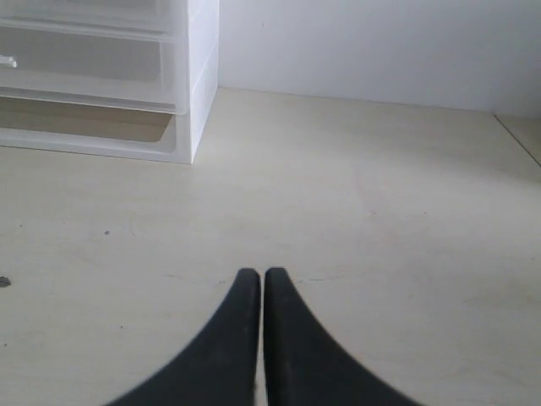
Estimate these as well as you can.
Operator: Which is the more faraway one, the point at <142, 308> or the point at <359, 209>?
Robot: The point at <359, 209>
Operator: Okay, how far behind the point at <402, 336> does the point at <47, 142> sit? [centimeters] A rough figure will do.
Robot: ~17 centimeters
Operator: Is it the point at <455, 247> or the point at <108, 387> that's closer to the camera?
Robot: The point at <108, 387>
Operator: If you stretched a string from the point at <359, 209> straight to the wide drawer located at <84, 63>, how long would it be? [centimeters] A rough figure will do.
Robot: ~32 centimeters
Operator: Does the wide drawer located at <84, 63> lie beyond 97 centimeters of the camera? Yes or no?
Robot: No
Operator: What's the range from the camera to the point at <319, 251>? [centimeters] A rough figure will do.
Robot: ~38 centimeters
Operator: Measure the point at <402, 336> to the point at <455, 247>, straight line. [centimeters] A rough figure will do.
Robot: ~13 centimeters
